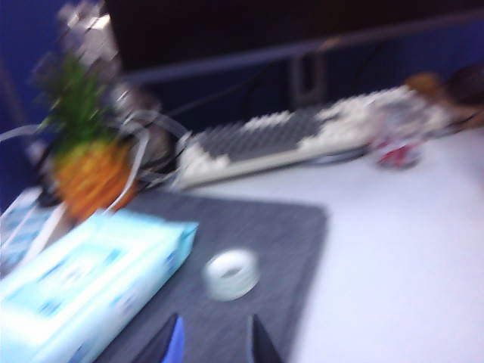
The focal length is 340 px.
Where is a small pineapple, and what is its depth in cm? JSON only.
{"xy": [91, 159], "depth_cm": 44.2}
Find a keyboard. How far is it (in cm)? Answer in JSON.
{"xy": [338, 131], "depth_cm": 56.2}
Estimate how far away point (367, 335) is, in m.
0.275
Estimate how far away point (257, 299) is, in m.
0.296
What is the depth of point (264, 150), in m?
0.545
